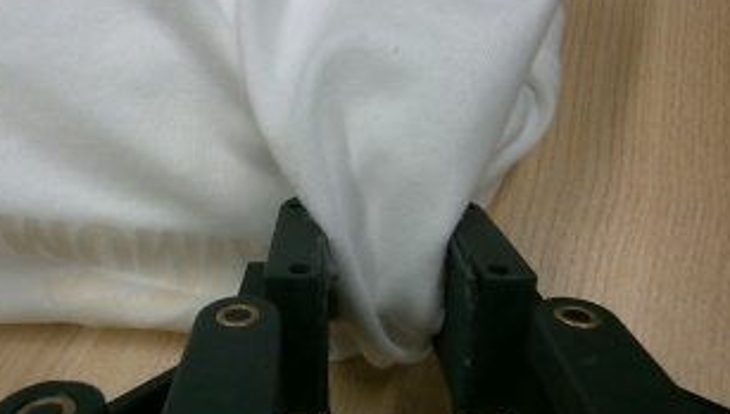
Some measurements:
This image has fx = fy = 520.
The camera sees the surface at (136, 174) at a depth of 9.2 centimetres.
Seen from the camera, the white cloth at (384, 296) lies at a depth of 8.6 centimetres.
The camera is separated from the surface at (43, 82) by 9.2 centimetres.
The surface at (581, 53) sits 15.1 centimetres from the camera.
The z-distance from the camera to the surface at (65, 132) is 9.2 centimetres.
